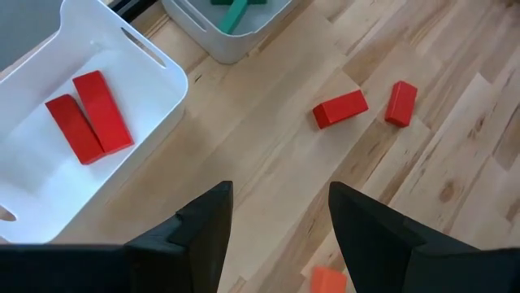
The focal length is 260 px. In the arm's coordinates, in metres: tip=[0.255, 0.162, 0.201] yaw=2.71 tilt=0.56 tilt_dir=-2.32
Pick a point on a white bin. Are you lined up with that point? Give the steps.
White bin: at (49, 185)
Where the gripper would land: (236, 196)
Offset right in the image ≈ -0.201 m
Offset up in the image ≈ 0.011 m
Image right, in the arm's axes = (cos(yaw), sin(yaw)) = (cos(2.71), sin(2.71)) = (-0.908, 0.418)
Image up, in the arm's axes = (-sin(yaw), cos(yaw)) = (-0.418, -0.908)
Move = offset right × image right + offset up × image up = -0.201 × (-0.908, 0.418) + 0.011 × (-0.418, -0.908) = (0.178, -0.094) m
Target = tip + move = (0.255, 0.162) + (0.178, -0.094) = (0.433, 0.068) m
Distance to move = √(0.178² + (-0.094)²) = 0.201 m
Lined up (within 0.02 m)? 0.201 ≥ 0.02, so no
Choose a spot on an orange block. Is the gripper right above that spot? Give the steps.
Orange block: at (329, 280)
Where the gripper would land: (236, 196)
Offset right in the image ≈ 0.104 m
Offset up in the image ≈ -0.095 m
Image right, in the arm's axes = (cos(yaw), sin(yaw)) = (cos(2.71), sin(2.71)) = (-0.908, 0.418)
Image up, in the arm's axes = (-sin(yaw), cos(yaw)) = (-0.418, -0.908)
Move = offset right × image right + offset up × image up = 0.104 × (-0.908, 0.418) + (-0.095) × (-0.418, -0.908) = (-0.055, 0.130) m
Target = tip + move = (0.255, 0.162) + (-0.055, 0.130) = (0.200, 0.292) m
Distance to move = √((-0.055)² + 0.130²) = 0.141 m
Lined up (within 0.02 m)? 0.141 ≥ 0.02, so no
